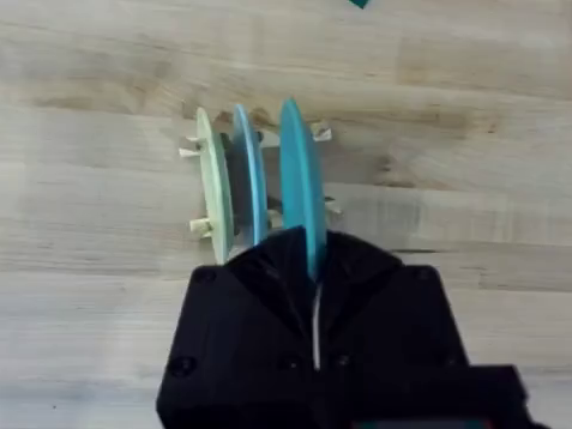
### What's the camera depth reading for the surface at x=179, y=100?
approximately 370 mm

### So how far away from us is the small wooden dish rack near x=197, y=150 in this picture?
approximately 360 mm

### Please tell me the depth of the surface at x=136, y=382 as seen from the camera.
approximately 392 mm

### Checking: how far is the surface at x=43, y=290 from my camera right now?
approximately 379 mm

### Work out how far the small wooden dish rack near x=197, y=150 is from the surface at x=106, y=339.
approximately 182 mm

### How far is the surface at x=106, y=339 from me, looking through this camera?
approximately 387 mm

